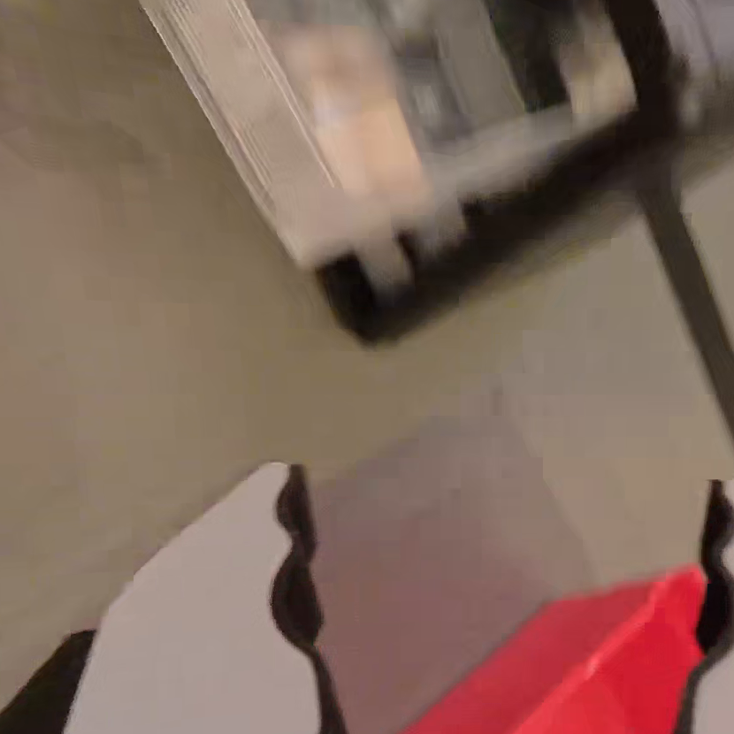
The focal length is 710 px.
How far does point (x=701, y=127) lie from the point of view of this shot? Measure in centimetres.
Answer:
19.9cm
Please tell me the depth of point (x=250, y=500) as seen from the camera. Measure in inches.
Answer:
4.6in
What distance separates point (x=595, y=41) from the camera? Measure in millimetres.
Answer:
218mm
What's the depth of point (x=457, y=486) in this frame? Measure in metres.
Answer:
0.376m
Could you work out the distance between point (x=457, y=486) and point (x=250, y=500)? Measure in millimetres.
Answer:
273mm
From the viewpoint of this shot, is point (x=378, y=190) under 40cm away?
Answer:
yes
